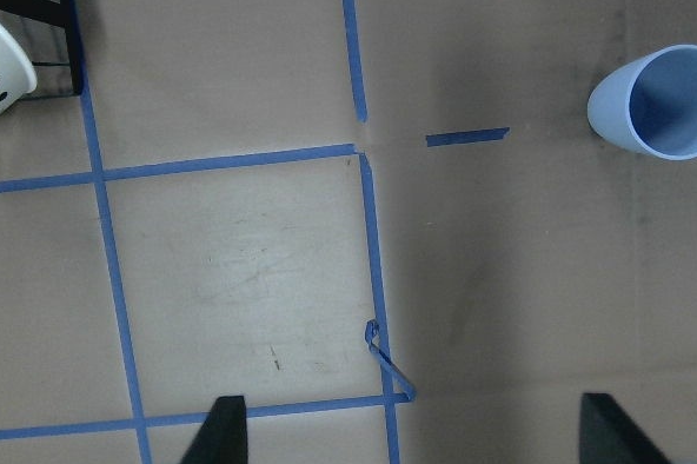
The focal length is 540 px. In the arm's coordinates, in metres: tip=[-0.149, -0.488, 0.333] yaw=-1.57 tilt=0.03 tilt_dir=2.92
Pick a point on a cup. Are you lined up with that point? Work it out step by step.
Cup: at (668, 101)
Going straight down, the gripper lands at: (390, 218)
Error right in the image ≈ 0.226 m
Error up in the image ≈ 0.101 m
Image right, in the arm's axes = (cos(yaw), sin(yaw)) = (cos(-1.57), sin(-1.57)) = (0.001, -1.000)
Image up, in the arm's axes = (-sin(yaw), cos(yaw)) = (1.000, 0.001)
Move = error right · image right + error up · image up = 0.226 · (0.001, -1.000) + 0.101 · (1.000, 0.001) = (0.101, -0.226) m
Goal = tip + move = (-0.149, -0.488) + (0.101, -0.226) = (-0.048, -0.714) m
Distance to move = √(0.101² + (-0.226)²) = 0.248 m
Lined up (within 0.02 m)? 0.248 ≥ 0.02, so no
